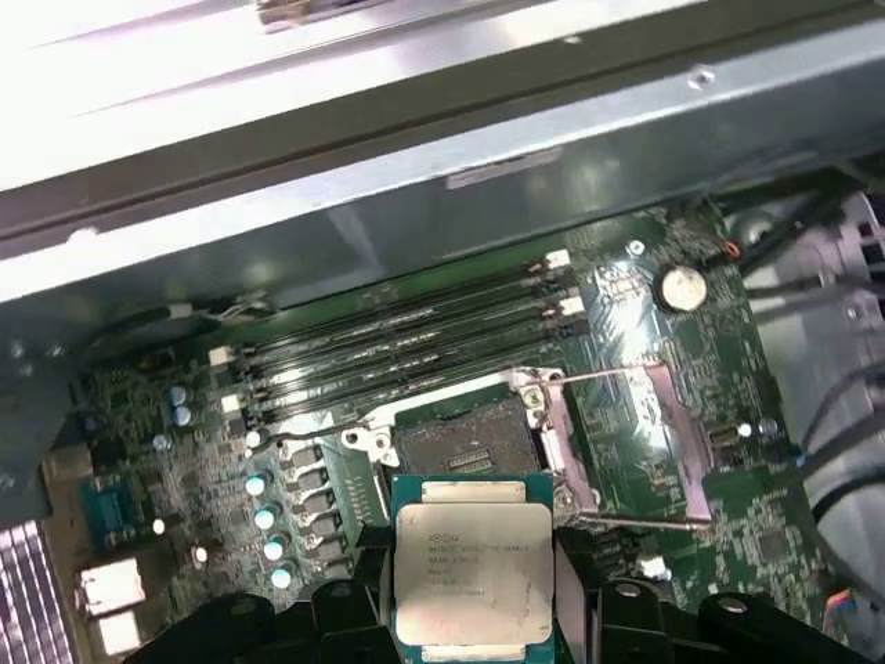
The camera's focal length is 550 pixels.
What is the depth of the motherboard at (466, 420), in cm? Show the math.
True size ≈ 31.2 cm
Edge pixels: (81, 424), (780, 417)
Size in the image = √((780 − 81)² + (424 − 417)²) = 699 px
Depth = focal length × true size / size in the image = 550 × 31.2 / 699 = 24.5 cm
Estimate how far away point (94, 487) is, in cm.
23.6
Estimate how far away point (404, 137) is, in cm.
9.8
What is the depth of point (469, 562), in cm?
14.9
